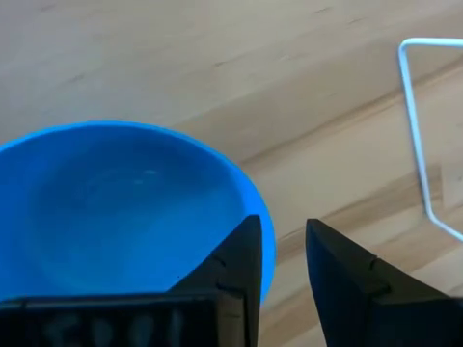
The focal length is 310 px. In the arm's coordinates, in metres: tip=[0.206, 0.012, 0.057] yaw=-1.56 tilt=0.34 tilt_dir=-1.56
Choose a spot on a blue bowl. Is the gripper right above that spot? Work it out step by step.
Blue bowl: pixel (98, 205)
Spot straight below the gripper: (252, 190)
Error right in the picture: about -0.069 m
Error up in the picture: about -0.006 m
Picture right, in the arm's axes = (cos(yaw), sin(yaw)) = (cos(-1.56), sin(-1.56)) = (0.011, -1.000)
Picture up, in the arm's axes = (-sin(yaw), cos(yaw)) = (1.000, 0.011)
Move = error right * picture right + error up * picture up = -0.069 * (0.011, -1.000) + (-0.006) * (1.000, 0.011) = (-0.007, 0.069) m
Target = tip + move = (0.206, 0.012) + (-0.007, 0.069) = (0.199, 0.081) m
Length of the move = sqrt((-0.007)^2 + 0.069^2) = 0.069 m
Lined up (within 0.02 m)? 0.069 >= 0.02, so no
